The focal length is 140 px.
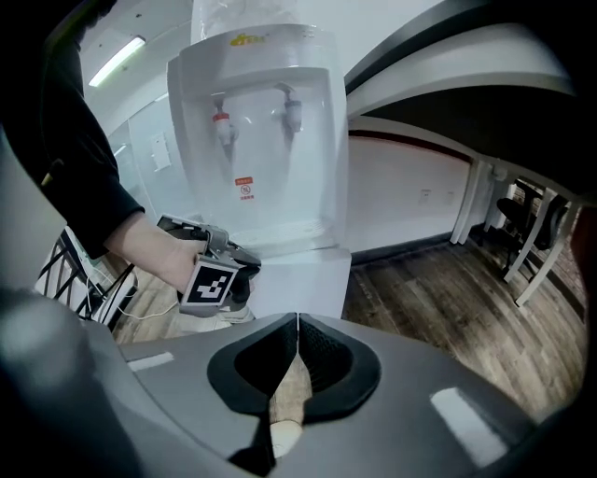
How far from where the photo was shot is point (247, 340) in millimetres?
65

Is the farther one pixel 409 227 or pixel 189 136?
pixel 409 227

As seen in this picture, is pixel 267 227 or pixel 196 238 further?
pixel 267 227

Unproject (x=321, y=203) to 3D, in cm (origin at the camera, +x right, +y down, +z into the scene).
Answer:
(4.8, -8.3, 29.7)

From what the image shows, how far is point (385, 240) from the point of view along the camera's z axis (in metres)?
0.72

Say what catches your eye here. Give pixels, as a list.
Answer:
- water dispenser (281, 140)
- wooden floor (447, 308)

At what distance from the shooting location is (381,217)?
64.0 centimetres

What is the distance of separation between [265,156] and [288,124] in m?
0.07

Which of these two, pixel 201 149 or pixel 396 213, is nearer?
pixel 201 149

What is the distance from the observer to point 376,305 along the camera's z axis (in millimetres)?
555

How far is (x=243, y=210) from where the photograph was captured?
0.924 feet

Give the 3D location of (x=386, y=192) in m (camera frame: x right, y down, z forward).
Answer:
(0.406, -0.227, 0.576)

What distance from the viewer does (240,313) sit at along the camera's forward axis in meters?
0.51

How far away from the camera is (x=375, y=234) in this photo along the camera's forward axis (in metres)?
0.69

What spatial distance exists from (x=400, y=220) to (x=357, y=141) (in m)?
0.47

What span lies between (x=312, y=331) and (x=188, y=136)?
32.5cm

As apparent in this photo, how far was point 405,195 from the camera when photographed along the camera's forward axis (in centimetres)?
59.1

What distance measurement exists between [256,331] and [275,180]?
10.02 inches
